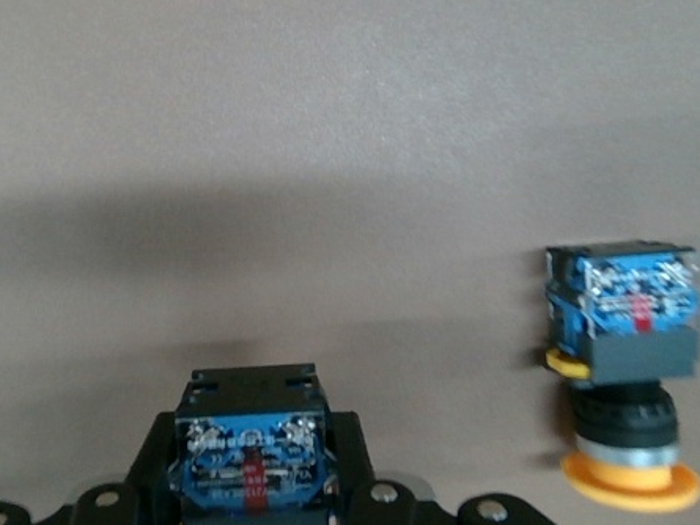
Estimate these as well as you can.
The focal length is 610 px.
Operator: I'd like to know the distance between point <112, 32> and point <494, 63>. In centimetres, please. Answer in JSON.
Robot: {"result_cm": 12.3}
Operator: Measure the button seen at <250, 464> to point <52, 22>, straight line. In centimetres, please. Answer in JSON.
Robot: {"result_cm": 14.7}
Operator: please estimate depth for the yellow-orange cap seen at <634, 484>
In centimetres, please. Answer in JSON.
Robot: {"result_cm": 19.2}
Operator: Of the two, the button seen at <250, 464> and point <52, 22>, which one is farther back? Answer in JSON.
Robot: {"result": "point <52, 22>"}
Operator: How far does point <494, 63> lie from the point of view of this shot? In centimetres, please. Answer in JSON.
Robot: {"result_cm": 19.6}
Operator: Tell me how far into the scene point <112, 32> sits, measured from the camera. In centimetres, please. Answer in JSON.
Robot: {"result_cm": 18.3}
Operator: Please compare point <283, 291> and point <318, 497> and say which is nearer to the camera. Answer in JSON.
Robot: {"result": "point <318, 497>"}
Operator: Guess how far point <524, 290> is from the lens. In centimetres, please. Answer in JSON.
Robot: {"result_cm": 20.9}
